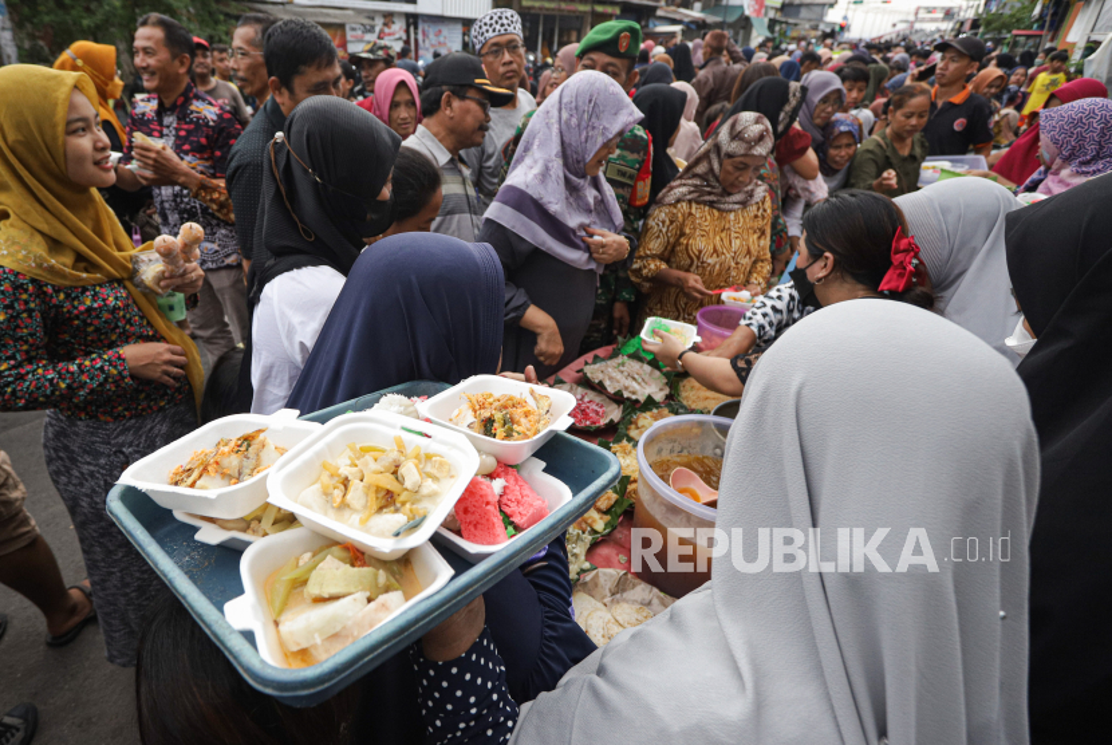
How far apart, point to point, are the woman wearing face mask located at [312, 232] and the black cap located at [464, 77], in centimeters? 86.2cm
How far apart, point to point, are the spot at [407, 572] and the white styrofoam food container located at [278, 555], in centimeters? 11.4cm
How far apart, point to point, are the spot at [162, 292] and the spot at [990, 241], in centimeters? 151.2cm
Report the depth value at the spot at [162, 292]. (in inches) 44.9in
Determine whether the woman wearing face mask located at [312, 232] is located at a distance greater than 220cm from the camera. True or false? false
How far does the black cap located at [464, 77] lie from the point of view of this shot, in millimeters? 1665mm
